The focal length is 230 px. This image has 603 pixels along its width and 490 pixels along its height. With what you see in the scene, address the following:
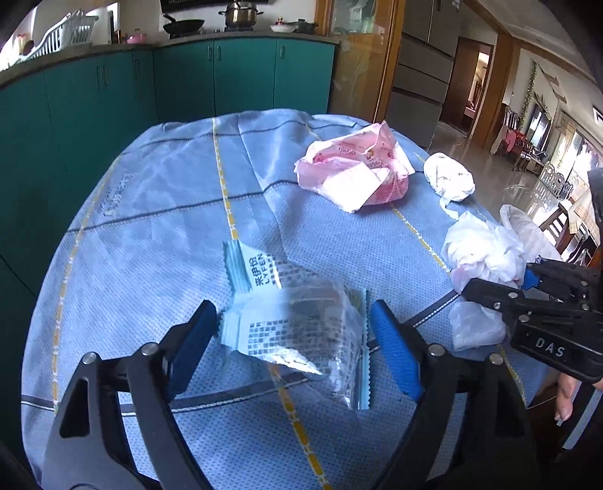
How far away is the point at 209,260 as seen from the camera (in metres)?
0.16

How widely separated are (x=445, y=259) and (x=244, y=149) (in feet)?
0.87

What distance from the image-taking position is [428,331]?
0.13m

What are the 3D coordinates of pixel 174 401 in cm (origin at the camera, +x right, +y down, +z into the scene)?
(-6.1, 8.2, 8.8)

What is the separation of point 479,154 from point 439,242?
360.8cm

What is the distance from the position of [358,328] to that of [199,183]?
0.20m

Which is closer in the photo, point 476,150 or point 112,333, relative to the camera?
point 112,333

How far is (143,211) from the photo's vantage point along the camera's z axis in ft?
0.61

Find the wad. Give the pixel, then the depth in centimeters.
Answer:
(486, 252), 12.5 centimeters

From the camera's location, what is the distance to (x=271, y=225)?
18.5 centimetres

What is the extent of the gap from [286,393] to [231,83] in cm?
170.6

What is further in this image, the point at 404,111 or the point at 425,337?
the point at 404,111

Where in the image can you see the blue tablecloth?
(151, 233)

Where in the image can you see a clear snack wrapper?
(298,323)

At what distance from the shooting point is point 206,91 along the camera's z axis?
126.4 centimetres

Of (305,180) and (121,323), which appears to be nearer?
(121,323)

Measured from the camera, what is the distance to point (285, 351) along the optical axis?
0.09 meters

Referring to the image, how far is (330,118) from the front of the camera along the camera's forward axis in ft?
1.36

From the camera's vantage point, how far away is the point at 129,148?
27.3cm

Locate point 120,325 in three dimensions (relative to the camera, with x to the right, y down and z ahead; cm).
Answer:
(-11.0, 5.3, 11.1)
